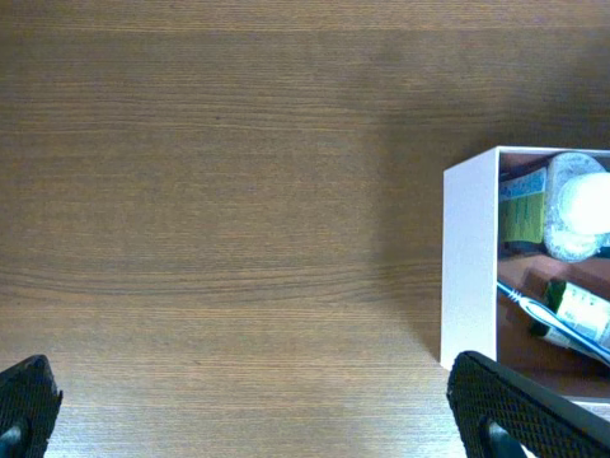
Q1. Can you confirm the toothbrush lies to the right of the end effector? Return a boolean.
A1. true

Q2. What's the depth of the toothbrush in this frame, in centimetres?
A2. 37.2 centimeters

